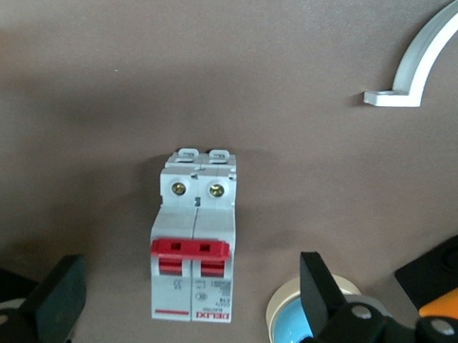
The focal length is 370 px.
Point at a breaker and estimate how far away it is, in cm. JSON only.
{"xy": [193, 226], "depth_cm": 15.7}
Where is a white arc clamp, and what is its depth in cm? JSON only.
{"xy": [419, 58], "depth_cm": 17.8}
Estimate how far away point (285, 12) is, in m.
0.19
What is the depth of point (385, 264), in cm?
22.2
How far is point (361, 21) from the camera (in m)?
0.19
